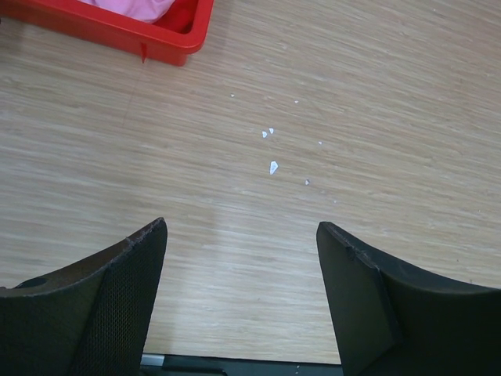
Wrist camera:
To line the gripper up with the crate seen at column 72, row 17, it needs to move 6 in left.
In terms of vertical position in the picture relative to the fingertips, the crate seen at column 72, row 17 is further up.
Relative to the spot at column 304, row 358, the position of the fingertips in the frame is higher.
